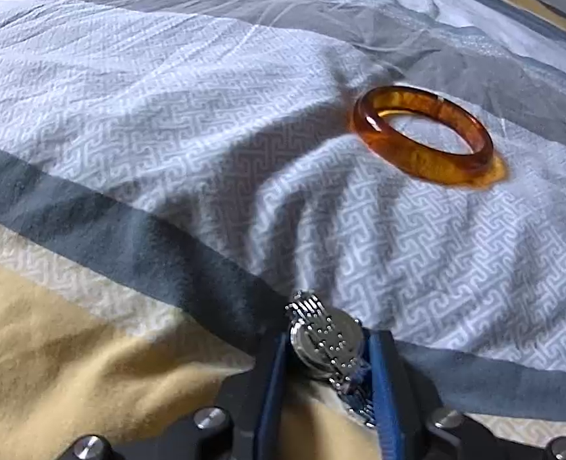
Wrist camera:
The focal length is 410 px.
Please report the distance between the lens and point column 220, row 310.
[A] 0.10 metres [B] 0.20 metres
Answer:
[A]
Give me the direct distance from point column 532, row 374 to point column 540, row 334. No need to be exact.
Answer:
0.02 metres
How far does the camera sit from point column 450, row 420?
[A] 0.04 metres [B] 0.07 metres
Answer:
[B]
